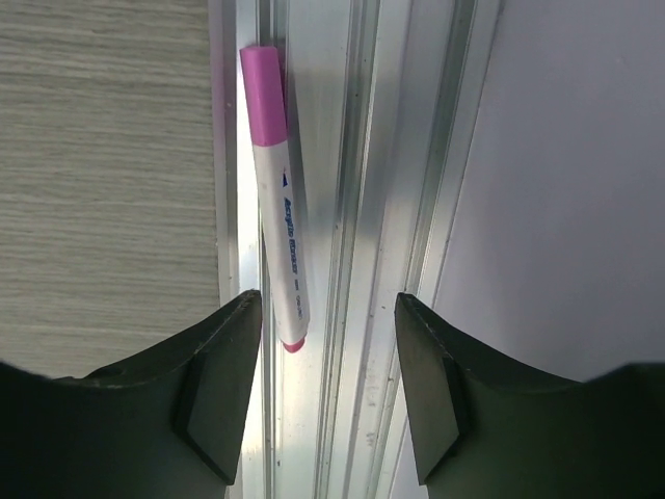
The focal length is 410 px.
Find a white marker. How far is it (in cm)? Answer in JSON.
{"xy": [262, 73], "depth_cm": 13.0}
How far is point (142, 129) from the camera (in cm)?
13.0
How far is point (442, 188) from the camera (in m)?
0.176
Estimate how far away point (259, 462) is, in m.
0.233
